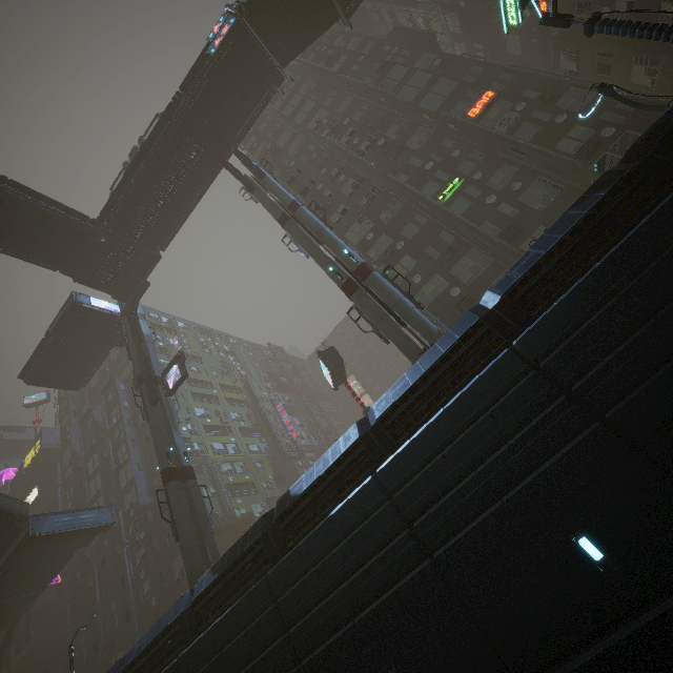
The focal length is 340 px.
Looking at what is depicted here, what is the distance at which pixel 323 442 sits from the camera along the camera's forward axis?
64062 mm

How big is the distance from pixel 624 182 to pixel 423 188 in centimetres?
1708

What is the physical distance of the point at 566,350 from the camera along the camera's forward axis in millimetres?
9188

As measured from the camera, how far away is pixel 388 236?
2597 centimetres

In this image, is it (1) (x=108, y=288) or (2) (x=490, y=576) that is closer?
(2) (x=490, y=576)

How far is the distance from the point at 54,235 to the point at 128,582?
103 feet

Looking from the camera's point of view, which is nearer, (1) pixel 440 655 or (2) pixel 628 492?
(2) pixel 628 492

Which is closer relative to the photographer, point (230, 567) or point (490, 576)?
point (490, 576)

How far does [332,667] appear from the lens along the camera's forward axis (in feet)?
34.0

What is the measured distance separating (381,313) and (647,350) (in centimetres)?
1110

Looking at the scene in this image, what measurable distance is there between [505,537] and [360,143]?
104 ft

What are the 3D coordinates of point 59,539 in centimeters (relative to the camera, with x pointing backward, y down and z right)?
(-2702, 1634, -2225)

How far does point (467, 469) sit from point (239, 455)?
40647 millimetres

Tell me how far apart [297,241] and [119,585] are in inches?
1482

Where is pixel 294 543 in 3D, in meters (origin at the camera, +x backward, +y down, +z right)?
(-12.97, 7.96, -1.60)

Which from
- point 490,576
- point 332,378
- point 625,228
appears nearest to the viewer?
point 490,576

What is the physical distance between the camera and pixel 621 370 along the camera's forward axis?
27.6 ft

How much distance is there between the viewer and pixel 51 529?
26.0 metres

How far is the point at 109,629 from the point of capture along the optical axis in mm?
31781

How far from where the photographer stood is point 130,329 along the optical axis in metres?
30.7

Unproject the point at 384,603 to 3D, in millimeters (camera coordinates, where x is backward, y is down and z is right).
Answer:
(-10023, 7940, 1425)

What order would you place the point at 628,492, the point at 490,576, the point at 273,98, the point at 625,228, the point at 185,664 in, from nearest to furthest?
1. the point at 628,492
2. the point at 490,576
3. the point at 625,228
4. the point at 185,664
5. the point at 273,98

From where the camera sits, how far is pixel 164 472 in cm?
2231
